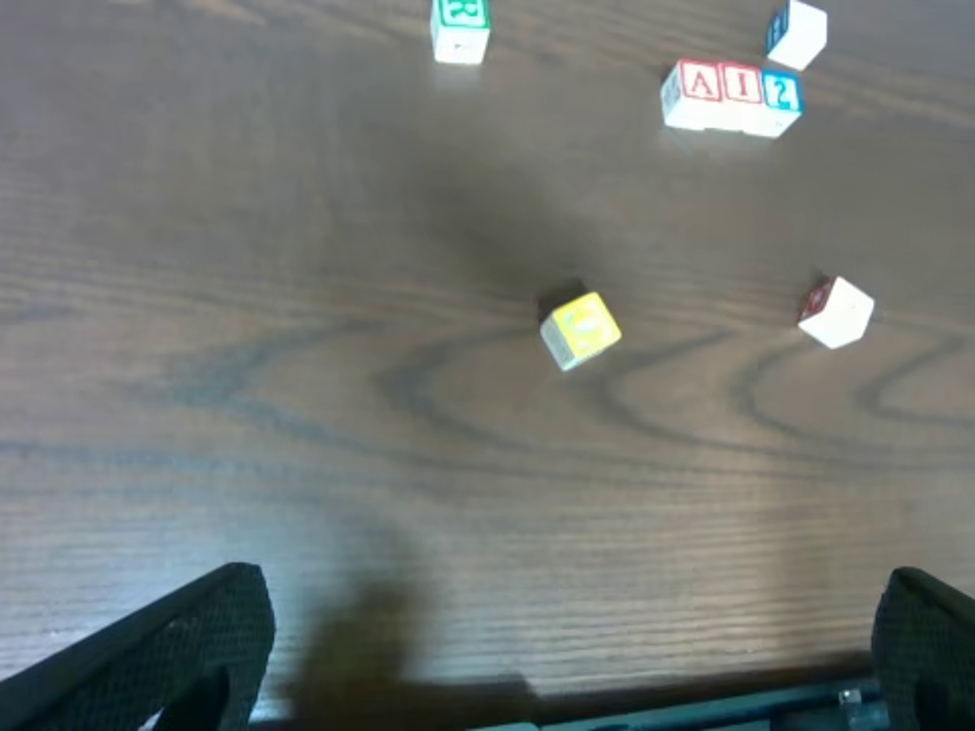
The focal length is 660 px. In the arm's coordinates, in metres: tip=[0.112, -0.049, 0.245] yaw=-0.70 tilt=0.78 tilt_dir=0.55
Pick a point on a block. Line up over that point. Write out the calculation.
Block: at (577, 327)
Going straight down, the gripper lands at: (413, 563)
Offset right in the picture ≈ 0.077 m
Offset up in the picture ≈ 0.123 m
Picture right, in the arm's axes = (cos(yaw), sin(yaw)) = (cos(-0.70), sin(-0.70)) = (0.765, -0.644)
Picture up, in the arm's axes = (-sin(yaw), cos(yaw)) = (0.644, 0.765)
Move = offset right · picture right + offset up · picture up = 0.077 · (0.765, -0.644) + 0.123 · (0.644, 0.765) = (0.138, 0.045) m
Goal = tip + move = (0.112, -0.049) + (0.138, 0.045) = (0.250, -0.004) m
Distance to move = √(0.138² + 0.045²) = 0.145 m
Lined up to begin with (within 0.02 m)? 0.145 ≥ 0.02, so no
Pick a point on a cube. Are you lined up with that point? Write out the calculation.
Cube: at (839, 305)
Going straight down, the gripper lands at: (413, 563)
Offset right in the picture ≈ 0.248 m
Offset up in the picture ≈ 0.155 m
Picture right, in the arm's axes = (cos(yaw), sin(yaw)) = (cos(-0.70), sin(-0.70)) = (0.765, -0.644)
Picture up, in the arm's axes = (-sin(yaw), cos(yaw)) = (0.644, 0.765)
Move = offset right · picture right + offset up · picture up = 0.248 · (0.765, -0.644) + 0.155 · (0.644, 0.765) = (0.290, -0.041) m
Goal = tip + move = (0.112, -0.049) + (0.290, -0.041) = (0.402, -0.090) m
Distance to move = √(0.290² + (-0.041)²) = 0.293 m
Lined up (within 0.02 m)? 0.293 ≥ 0.02, so no
